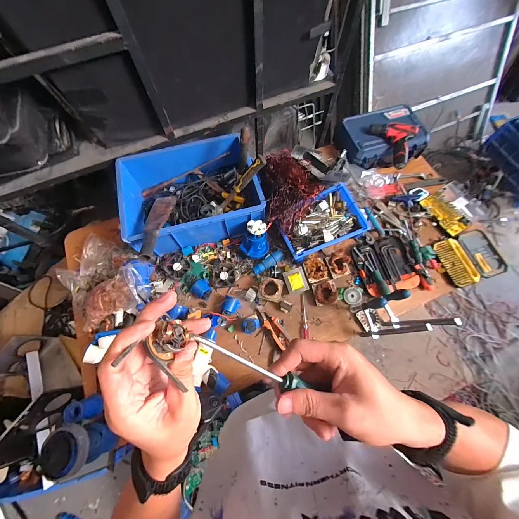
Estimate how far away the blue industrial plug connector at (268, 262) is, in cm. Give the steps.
Edges: (252, 272), (283, 253)
Real size across the view ≈ 13.6 cm
Size in the image = √((283 − 252)² + (272 − 253)²) = 36 px
Focal length ≈ 230 px
Depth = focal length × real size / size in the image = 230 × 13.6 / 36 = 86.9 cm
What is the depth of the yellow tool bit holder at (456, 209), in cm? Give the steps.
Edges: (435, 191), (469, 228)
Real size across the view ≈ 21.5 cm
Size in the image = √((469 − 435)² + (228 − 191)²) = 50 px
Depth = focal length × real size / size in the image = 230 × 21.5 / 50 = 98.9 cm
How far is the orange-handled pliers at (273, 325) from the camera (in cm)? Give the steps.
Edges: (257, 305), (287, 345)
Real size across the view ≈ 17.5 cm
Size in the image = √((287 − 257)² + (345 − 305)²) = 50 px
Depth = focal length × real size / size in the image = 230 × 17.5 / 50 = 80.5 cm
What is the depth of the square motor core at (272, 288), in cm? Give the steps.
Edges: (270, 277), (270, 301)
Real size across the view ≈ 8.7 cm
Size in the image = 301 − 277 = 24 px
Depth = focal length × real size / size in the image = 230 × 8.7 / 24 = 83.4 cm
